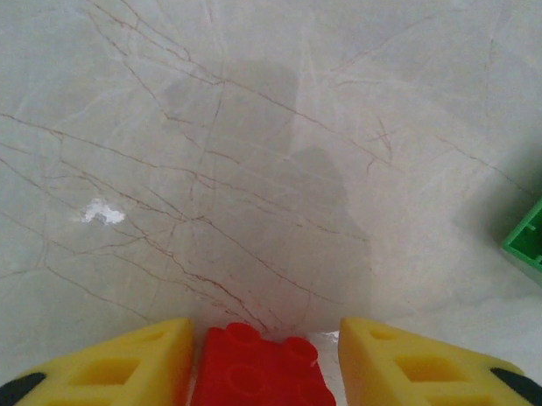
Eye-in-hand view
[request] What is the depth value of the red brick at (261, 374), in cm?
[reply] About 7.1 cm from the camera.
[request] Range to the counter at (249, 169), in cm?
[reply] That's 8.4 cm.
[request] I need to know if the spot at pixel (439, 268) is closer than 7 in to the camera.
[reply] Yes.
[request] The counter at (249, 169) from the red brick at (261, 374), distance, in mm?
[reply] Best guess: 46 mm.
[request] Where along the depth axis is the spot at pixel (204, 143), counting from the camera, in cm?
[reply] I'd estimate 8.1 cm.
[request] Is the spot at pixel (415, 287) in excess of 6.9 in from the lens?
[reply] No.
